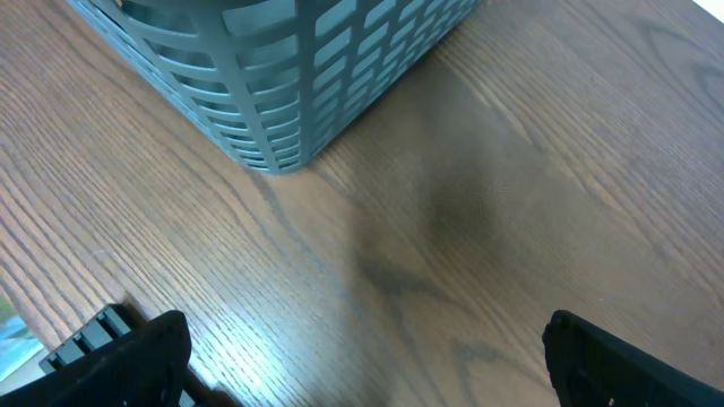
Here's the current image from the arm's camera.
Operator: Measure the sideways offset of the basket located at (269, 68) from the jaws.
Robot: Should be 4.1 centimeters to the left.
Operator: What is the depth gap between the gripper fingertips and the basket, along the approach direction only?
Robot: Something like 9.7 centimeters.
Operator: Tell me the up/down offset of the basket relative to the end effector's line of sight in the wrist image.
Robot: Jog 5.5 centimeters up.
